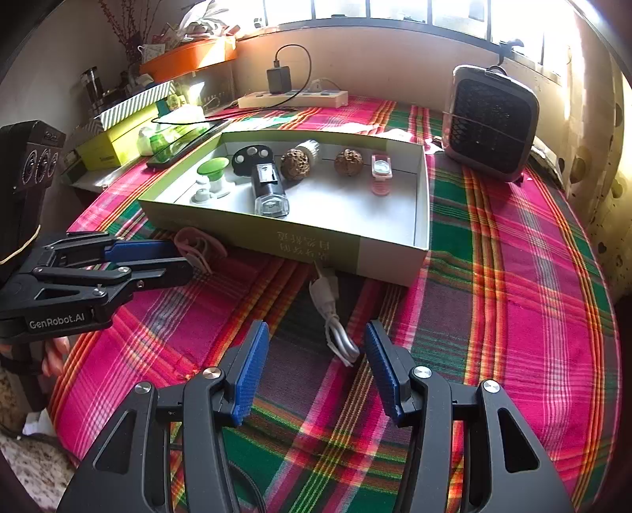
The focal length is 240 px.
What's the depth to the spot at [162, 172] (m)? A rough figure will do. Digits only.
0.29
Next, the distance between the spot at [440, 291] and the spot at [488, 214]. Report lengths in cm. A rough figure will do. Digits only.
12
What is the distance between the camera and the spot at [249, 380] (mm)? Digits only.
82
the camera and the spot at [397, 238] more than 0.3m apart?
no
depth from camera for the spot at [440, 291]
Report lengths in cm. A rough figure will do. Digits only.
14
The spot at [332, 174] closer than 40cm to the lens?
yes
